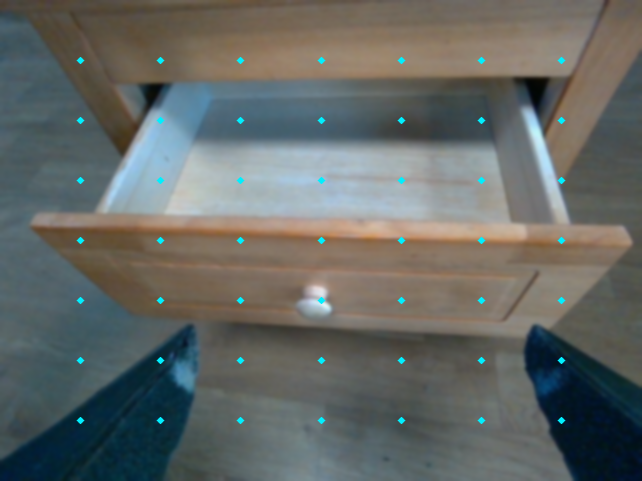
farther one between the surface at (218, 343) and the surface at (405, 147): the surface at (218, 343)
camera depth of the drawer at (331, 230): 9.3 inches
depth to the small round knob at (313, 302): 10.9 inches
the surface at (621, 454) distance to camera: 2.8 inches
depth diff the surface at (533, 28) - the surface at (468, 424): -10.7 inches
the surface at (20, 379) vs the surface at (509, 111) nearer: the surface at (509, 111)
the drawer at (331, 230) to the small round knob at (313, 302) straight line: 2.6 inches
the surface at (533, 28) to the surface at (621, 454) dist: 11.3 inches
